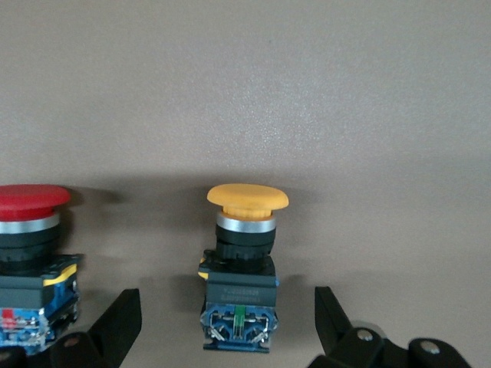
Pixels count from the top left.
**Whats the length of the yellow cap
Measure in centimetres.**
3.9 cm

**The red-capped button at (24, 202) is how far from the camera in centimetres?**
13.4 cm

